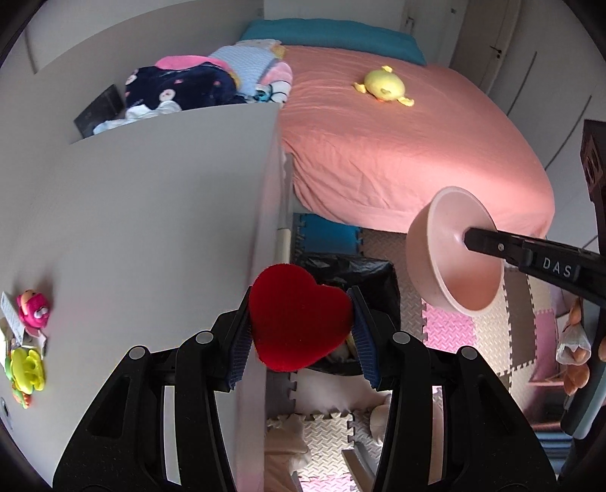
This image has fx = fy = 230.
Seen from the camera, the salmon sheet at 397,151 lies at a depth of 69.3cm.
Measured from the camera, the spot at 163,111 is 35.9cm away.
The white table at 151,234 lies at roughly 18.0cm from the camera.
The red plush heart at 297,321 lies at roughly 9.6cm from the camera.
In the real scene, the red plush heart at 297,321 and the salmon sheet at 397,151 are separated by 75.3cm, point to point.
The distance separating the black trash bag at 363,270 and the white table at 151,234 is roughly 66.7cm.
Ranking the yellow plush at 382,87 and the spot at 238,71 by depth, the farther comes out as the yellow plush at 382,87.
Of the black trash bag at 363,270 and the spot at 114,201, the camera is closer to the spot at 114,201.
